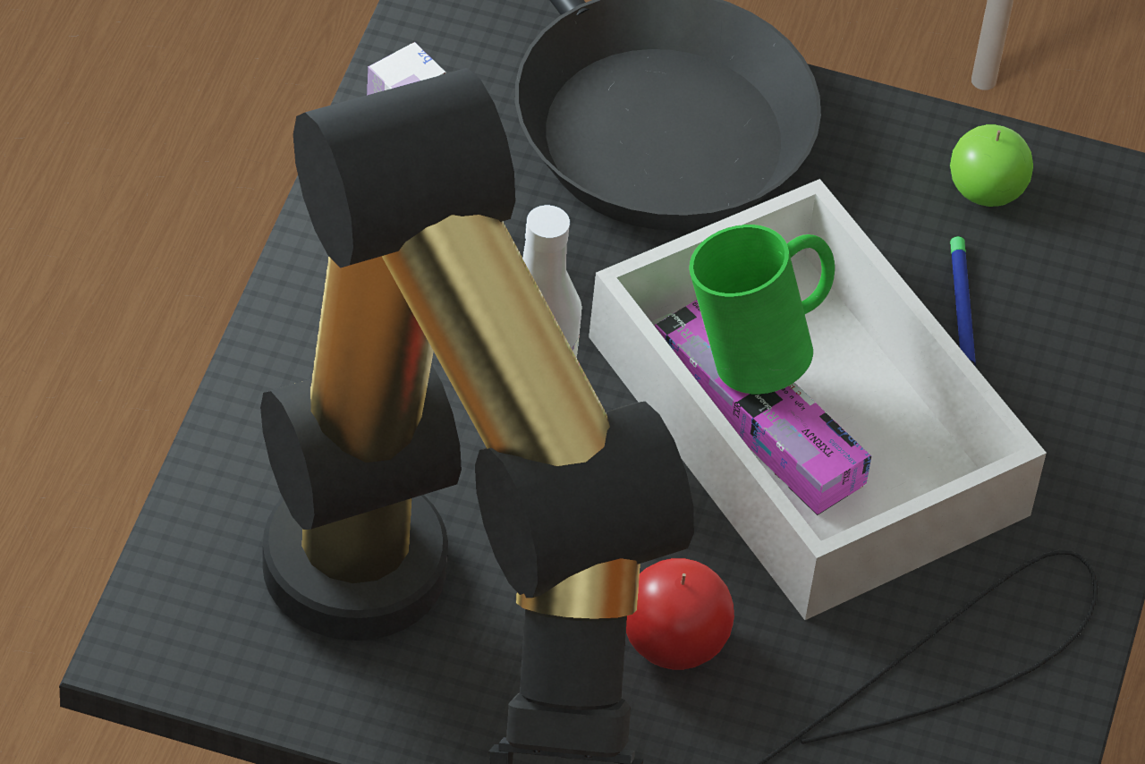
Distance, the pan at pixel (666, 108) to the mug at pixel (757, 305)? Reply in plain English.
Roughly 0.35 meters.
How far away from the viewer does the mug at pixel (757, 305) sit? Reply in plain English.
Depth: 3.06 meters.
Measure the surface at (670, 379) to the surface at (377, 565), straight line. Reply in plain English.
0.27 meters
